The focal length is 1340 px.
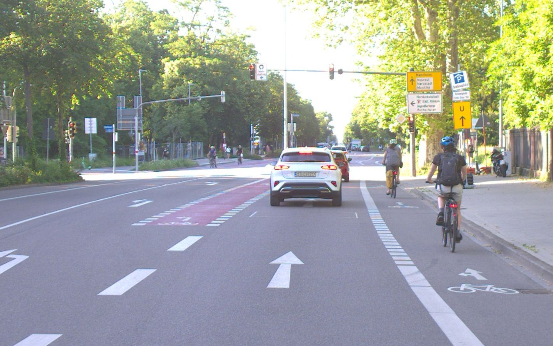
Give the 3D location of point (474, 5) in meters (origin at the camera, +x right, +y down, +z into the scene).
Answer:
(10.74, -9.01, 72.60)

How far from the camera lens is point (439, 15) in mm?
72779

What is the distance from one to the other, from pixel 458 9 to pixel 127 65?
17016 millimetres

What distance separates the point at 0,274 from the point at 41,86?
155 ft

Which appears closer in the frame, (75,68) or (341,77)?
(75,68)

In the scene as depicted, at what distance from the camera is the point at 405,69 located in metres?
71.4

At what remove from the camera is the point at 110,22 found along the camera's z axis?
2384 inches

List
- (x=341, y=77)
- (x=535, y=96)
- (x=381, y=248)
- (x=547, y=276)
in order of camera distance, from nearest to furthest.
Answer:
1. (x=547, y=276)
2. (x=381, y=248)
3. (x=535, y=96)
4. (x=341, y=77)

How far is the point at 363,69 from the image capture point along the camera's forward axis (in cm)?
6974

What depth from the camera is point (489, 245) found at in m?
21.9

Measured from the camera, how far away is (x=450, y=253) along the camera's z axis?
19982 millimetres

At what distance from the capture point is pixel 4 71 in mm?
53299

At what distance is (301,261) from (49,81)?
4720 centimetres

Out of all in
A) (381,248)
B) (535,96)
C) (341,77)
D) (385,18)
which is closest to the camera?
(381,248)

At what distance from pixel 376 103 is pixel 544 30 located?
103ft

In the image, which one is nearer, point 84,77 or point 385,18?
point 84,77

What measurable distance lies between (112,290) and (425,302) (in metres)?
3.42

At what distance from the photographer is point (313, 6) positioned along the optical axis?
231 feet

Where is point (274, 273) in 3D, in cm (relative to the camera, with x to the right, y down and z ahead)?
(-2, 124, 1680)

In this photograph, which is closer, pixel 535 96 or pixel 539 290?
pixel 539 290

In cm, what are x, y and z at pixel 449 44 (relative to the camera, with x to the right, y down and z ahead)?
(911, -672, 7048)

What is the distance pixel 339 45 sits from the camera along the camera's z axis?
71.9 meters

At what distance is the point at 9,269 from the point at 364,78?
57.8 meters
